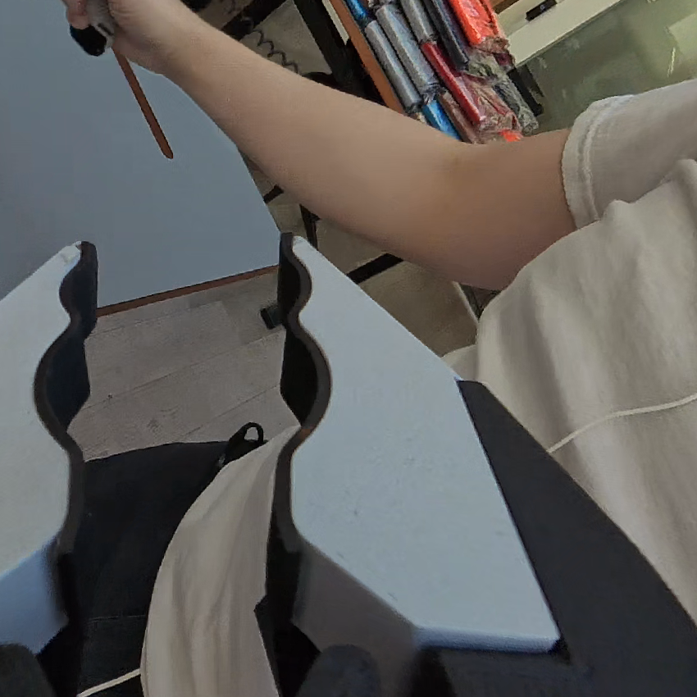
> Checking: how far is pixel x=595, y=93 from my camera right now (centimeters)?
It's about 405.0 cm away.
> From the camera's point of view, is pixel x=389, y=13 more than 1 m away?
Yep.
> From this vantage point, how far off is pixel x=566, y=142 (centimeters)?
The camera is 40.6 cm from pixel x=566, y=142.
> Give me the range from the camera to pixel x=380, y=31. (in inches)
Pixel x=380, y=31 sits about 72.9 in away.
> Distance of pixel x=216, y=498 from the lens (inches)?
14.4 in, roughly.
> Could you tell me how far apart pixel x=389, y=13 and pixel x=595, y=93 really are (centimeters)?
Roughly 259.0 cm in a straight line.
